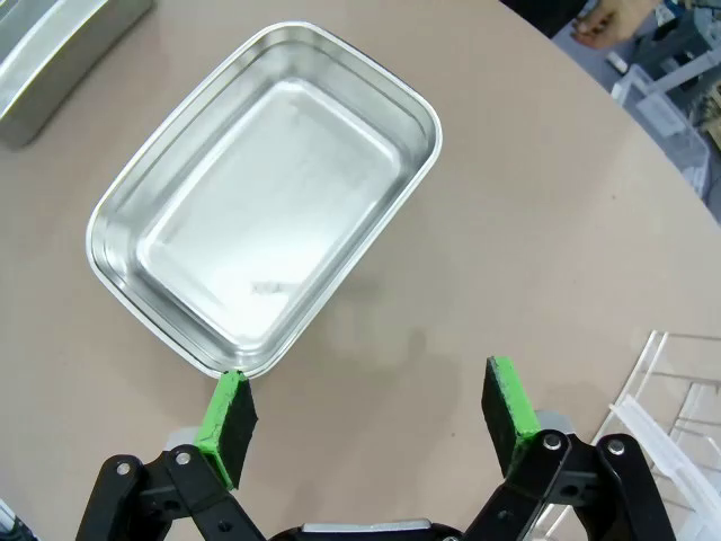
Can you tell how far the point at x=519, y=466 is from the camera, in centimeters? 8 cm.
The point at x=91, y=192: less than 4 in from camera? Nope.
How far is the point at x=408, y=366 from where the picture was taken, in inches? 10 in.
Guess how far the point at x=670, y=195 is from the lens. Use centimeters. 30 cm.
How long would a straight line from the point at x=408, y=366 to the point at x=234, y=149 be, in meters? 0.18 m.
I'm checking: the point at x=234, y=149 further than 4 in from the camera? Yep.
